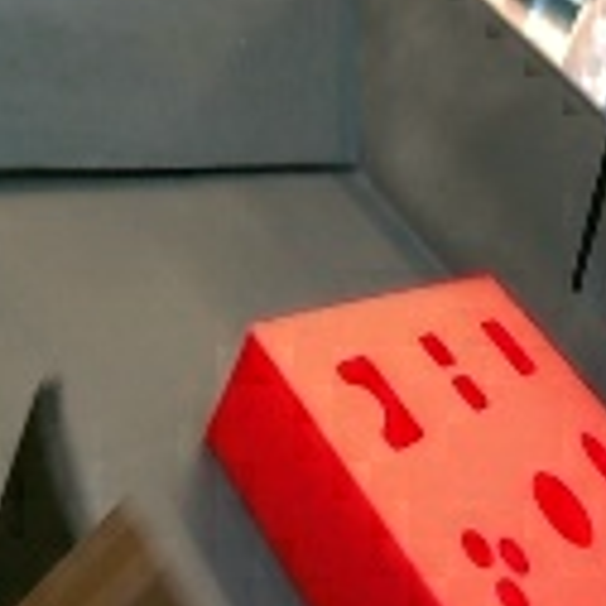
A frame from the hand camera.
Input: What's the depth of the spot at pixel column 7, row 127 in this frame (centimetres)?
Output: 39 centimetres
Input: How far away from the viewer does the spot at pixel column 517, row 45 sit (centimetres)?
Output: 58 centimetres
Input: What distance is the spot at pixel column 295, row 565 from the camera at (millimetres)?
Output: 319 millimetres
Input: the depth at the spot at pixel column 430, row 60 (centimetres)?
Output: 61 centimetres
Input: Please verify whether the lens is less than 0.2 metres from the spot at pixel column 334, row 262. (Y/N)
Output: N
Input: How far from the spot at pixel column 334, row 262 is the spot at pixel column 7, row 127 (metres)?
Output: 0.21 metres
